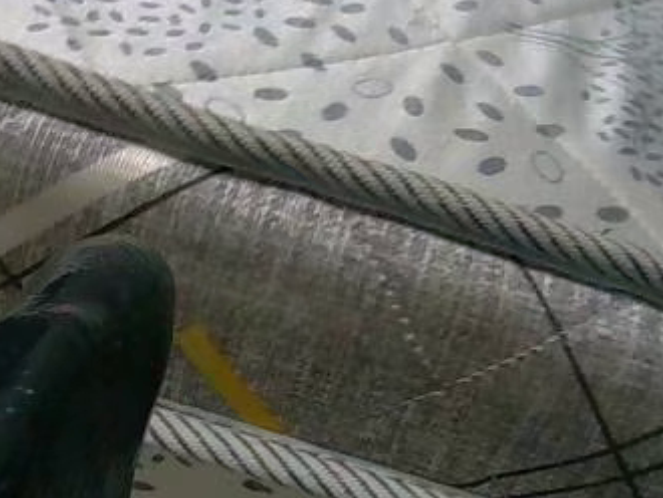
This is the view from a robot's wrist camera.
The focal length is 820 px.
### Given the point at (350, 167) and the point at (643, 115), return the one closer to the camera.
the point at (350, 167)

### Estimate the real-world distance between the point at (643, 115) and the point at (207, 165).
13 cm

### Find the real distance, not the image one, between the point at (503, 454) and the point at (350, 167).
8 cm

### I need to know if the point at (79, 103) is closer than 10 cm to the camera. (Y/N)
N

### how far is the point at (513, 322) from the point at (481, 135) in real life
5 cm

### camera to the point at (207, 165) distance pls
19 cm

